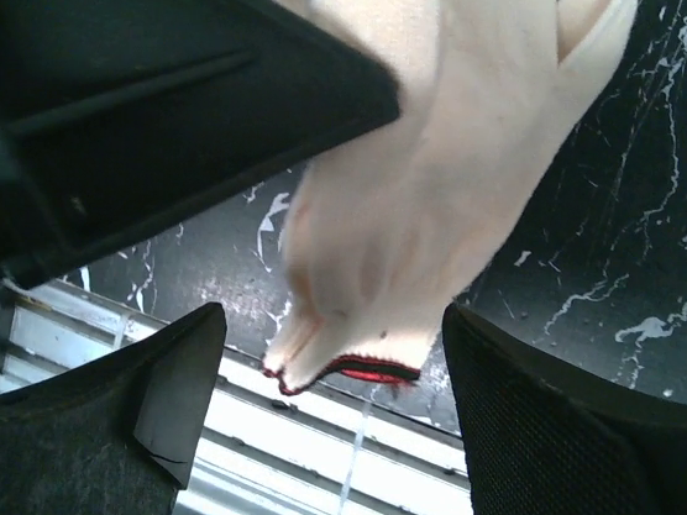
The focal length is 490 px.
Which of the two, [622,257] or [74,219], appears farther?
[622,257]

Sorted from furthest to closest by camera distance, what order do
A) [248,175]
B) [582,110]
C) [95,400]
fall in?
[582,110], [248,175], [95,400]

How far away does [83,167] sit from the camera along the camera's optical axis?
8.3 cm

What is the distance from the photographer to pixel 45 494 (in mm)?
60

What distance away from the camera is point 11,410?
66 mm

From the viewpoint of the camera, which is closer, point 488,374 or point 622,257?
point 488,374

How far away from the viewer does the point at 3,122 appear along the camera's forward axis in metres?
0.070

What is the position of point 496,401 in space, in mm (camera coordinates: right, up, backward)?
(32, -30, -101)

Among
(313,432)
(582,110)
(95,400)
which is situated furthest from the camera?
(313,432)

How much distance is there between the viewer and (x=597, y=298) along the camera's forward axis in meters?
0.214

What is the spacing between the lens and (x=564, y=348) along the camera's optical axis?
0.219 metres

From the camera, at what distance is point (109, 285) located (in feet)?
0.851

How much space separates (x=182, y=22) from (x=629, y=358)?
22.0cm

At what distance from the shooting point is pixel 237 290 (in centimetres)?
24.6

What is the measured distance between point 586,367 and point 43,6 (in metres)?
0.231

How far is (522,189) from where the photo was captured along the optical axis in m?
0.200

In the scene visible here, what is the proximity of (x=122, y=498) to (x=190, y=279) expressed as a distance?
17.6 centimetres

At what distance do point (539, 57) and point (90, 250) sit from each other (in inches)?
6.92

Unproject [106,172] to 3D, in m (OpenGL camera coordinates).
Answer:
(-0.042, 0.015, -0.085)

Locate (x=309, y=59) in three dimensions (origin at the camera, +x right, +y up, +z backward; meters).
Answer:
(-0.007, 0.042, -0.102)

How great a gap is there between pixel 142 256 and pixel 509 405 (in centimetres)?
21.3

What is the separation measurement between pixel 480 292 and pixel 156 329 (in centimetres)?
16.7

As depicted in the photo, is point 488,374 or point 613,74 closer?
point 488,374
